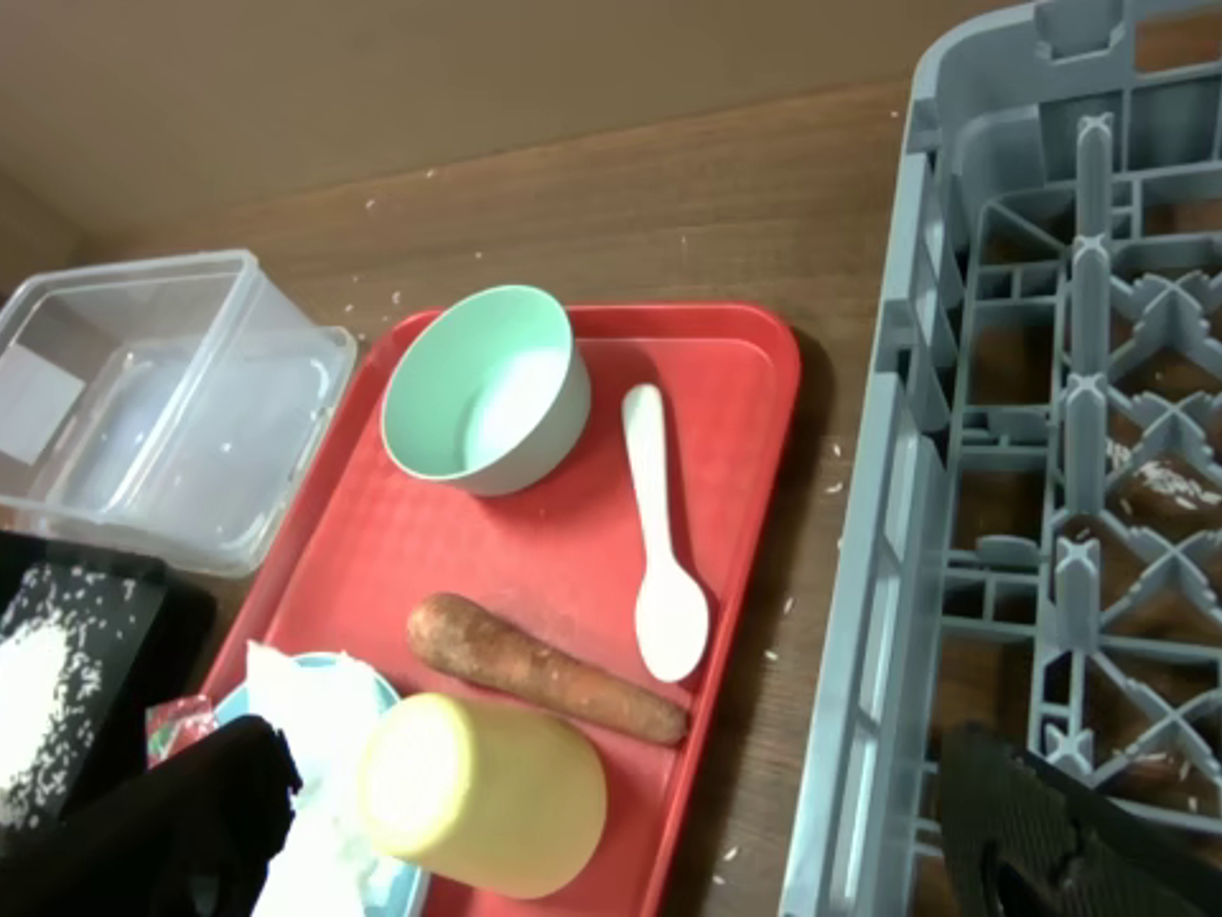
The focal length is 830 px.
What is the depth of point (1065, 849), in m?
0.069
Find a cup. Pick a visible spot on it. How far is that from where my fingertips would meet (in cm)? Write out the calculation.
Where the fingertips would meet: pixel (606, 759), depth ~ 9.5 cm
Cup: pixel (484, 796), depth ~ 28.1 cm
Ahead = object depth - fingertip depth = 28.1 - 9.5 = 18.6 cm
Right of the fingertips ~ -4.2 cm
Down from the fingertips ~ 8.1 cm
Distance = sqrt(ahead**2 + right**2 + down**2) = sqrt(18.6**2 + (-4.2)**2 + 8.1**2) = 20.7 cm
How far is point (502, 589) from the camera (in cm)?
41.6
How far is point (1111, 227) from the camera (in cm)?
31.6
